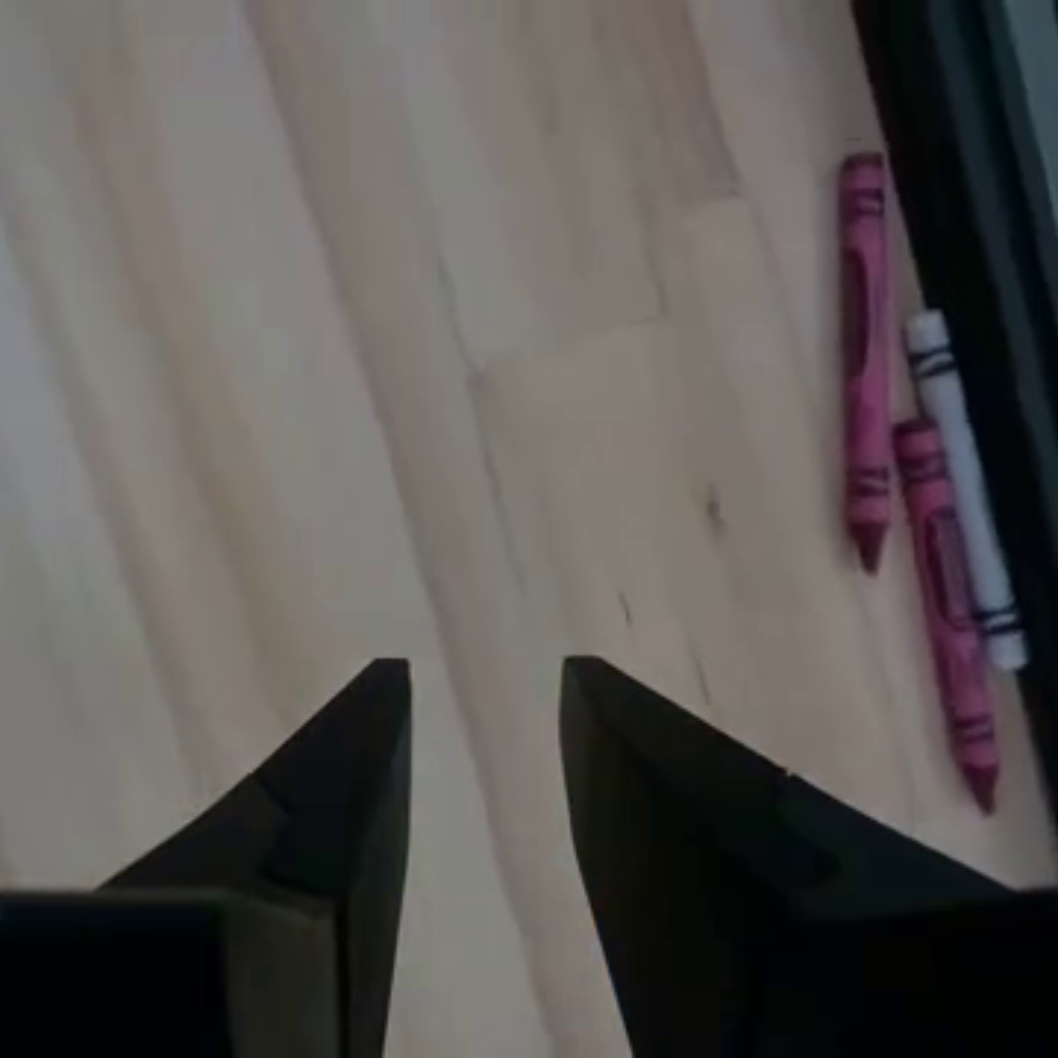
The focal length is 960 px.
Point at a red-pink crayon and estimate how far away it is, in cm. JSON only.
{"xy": [915, 436], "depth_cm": 21.1}
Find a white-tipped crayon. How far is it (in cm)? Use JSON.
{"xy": [930, 342], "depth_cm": 21.0}
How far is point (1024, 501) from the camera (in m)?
0.209
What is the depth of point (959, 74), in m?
0.200
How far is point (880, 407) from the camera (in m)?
0.209
